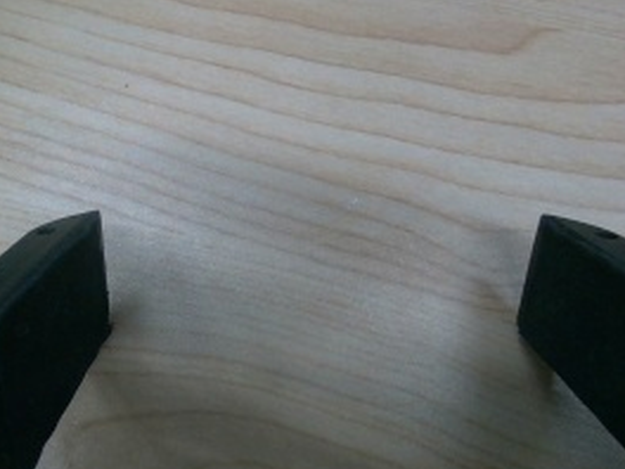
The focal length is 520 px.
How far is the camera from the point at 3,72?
12.3 centimetres

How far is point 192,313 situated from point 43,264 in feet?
0.122

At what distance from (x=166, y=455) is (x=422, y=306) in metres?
0.055

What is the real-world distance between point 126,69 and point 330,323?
82 mm

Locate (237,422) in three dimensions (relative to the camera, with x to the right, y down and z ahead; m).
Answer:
(-0.014, 0.034, 0.092)

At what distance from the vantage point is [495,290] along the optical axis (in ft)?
0.351

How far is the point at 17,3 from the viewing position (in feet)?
0.438

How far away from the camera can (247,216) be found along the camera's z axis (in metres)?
0.110

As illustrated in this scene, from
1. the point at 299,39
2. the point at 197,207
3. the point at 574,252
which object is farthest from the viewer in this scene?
the point at 299,39

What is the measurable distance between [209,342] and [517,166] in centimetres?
7.8

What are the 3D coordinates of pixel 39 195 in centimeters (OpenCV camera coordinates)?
(-6.1, -0.9, 10.8)

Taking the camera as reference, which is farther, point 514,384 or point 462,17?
point 462,17

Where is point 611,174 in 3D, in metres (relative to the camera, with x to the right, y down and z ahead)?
(0.067, -0.014, 0.122)

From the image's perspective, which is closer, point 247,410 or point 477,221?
point 247,410

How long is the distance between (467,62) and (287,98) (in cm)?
4.8

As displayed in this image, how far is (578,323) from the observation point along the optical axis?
79 millimetres

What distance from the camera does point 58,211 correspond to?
0.107 m

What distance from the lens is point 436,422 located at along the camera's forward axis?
9.5 centimetres

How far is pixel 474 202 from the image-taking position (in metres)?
0.116

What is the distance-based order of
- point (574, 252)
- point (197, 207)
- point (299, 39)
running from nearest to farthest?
point (574, 252) < point (197, 207) < point (299, 39)

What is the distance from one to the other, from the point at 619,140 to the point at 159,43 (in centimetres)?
11.5

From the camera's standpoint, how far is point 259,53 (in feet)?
0.430

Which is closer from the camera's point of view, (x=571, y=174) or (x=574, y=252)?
(x=574, y=252)
